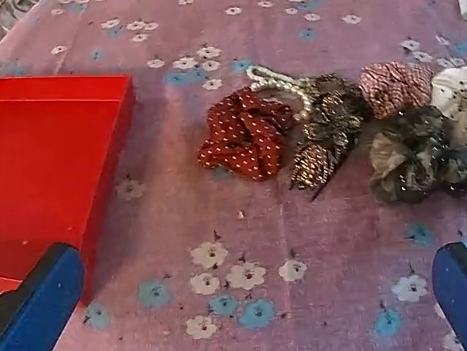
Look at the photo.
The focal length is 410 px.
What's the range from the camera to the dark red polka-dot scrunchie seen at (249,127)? The dark red polka-dot scrunchie seen at (249,127) lies at roughly 360 mm from the camera.
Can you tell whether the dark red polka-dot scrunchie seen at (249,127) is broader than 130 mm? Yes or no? no
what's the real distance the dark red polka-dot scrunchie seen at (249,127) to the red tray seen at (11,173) The dark red polka-dot scrunchie seen at (249,127) and the red tray seen at (11,173) sit about 241 mm from each other.
